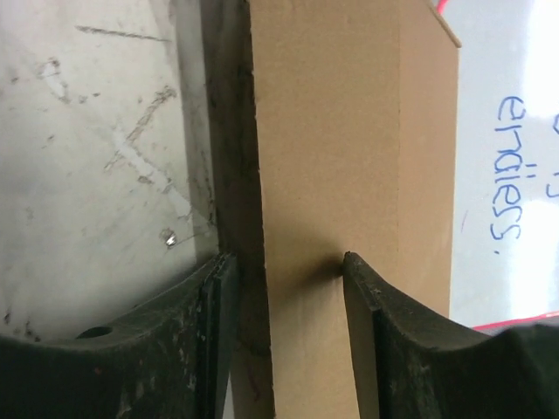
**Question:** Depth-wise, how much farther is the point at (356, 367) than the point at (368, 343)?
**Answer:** ~2.5 cm

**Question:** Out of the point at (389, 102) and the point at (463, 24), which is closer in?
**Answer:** the point at (389, 102)

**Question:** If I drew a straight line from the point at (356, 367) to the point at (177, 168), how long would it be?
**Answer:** ~9.2 cm

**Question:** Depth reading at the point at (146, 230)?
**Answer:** ~12.8 cm

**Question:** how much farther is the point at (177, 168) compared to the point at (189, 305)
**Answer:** ~4.5 cm

